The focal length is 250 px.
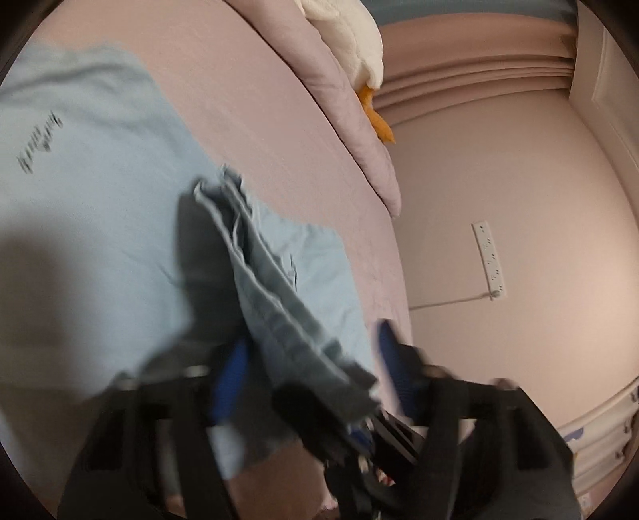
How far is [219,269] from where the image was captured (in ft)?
0.483

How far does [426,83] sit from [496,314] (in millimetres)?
1403

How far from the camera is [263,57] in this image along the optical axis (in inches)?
10.34

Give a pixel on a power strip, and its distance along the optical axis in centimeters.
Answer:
(489, 260), 110.0 centimeters

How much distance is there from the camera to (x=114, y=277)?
8.4cm

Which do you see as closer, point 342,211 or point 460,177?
point 342,211

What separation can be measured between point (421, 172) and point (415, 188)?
0.117 metres

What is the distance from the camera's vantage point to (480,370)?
1.033m

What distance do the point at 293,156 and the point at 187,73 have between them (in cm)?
16.9

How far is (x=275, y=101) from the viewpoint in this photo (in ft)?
0.895

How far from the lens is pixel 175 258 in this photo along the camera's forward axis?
12.0cm

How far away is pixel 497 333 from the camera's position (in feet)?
3.356

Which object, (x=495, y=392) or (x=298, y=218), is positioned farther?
(x=298, y=218)

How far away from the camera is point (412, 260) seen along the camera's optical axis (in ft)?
4.254

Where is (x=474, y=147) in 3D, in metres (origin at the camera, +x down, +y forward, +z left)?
(-0.698, 1.158, -0.949)

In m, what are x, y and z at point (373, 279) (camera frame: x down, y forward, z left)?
(0.037, 0.474, -0.105)

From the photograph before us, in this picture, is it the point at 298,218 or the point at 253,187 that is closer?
the point at 253,187

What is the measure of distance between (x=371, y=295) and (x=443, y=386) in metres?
0.373
